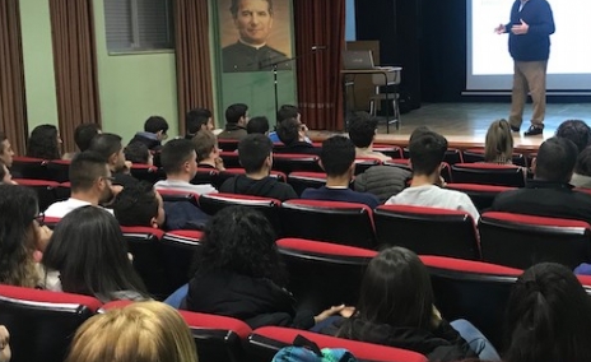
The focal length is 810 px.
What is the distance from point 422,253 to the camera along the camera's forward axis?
3193 mm

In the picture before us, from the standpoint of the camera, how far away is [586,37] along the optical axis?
10.0 m

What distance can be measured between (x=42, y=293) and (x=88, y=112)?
6.09m

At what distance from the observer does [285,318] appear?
230 centimetres

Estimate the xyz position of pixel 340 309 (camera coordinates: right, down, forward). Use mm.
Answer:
(137, 387, 2447)

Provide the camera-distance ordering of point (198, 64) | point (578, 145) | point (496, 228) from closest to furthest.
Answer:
1. point (496, 228)
2. point (578, 145)
3. point (198, 64)

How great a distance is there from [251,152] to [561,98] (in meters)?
8.10

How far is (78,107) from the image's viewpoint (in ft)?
25.8

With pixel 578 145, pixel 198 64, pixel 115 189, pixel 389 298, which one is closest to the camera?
pixel 389 298

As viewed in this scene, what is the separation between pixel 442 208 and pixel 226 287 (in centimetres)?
134

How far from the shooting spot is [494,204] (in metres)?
3.42

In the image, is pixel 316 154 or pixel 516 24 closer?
pixel 316 154

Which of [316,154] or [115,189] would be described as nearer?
[115,189]

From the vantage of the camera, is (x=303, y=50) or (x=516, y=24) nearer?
(x=516, y=24)

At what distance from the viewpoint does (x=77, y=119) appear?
786 centimetres

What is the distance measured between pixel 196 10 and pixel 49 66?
2.16m

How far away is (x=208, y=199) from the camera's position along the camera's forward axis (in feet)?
11.8

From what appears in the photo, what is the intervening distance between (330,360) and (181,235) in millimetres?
1410

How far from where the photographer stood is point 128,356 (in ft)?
3.97

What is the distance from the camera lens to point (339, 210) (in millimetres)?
3255

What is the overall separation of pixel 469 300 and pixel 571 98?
944 cm

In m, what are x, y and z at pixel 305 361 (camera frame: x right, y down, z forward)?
(0.02, 0.34, 1.52)

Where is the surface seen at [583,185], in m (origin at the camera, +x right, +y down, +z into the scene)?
(1.45, 0.02, 3.99)
